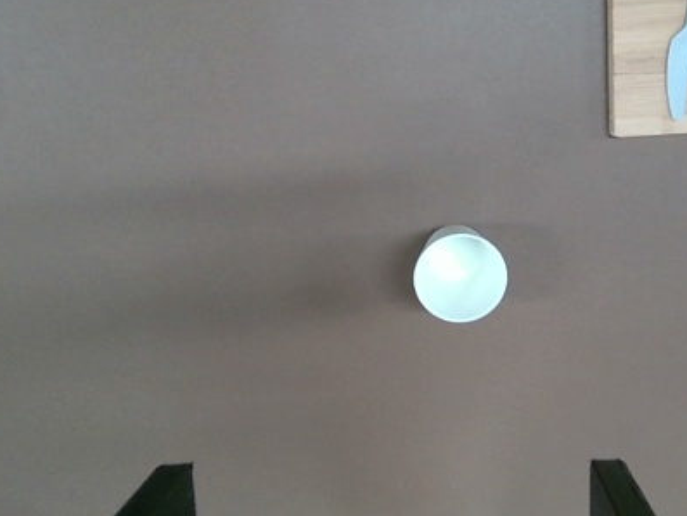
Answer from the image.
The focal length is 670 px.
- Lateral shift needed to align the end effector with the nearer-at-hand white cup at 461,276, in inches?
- It's 1.4 inches right.
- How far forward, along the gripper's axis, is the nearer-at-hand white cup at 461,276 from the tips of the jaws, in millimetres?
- About 421 millimetres, forward only.
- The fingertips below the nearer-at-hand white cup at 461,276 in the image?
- Yes.
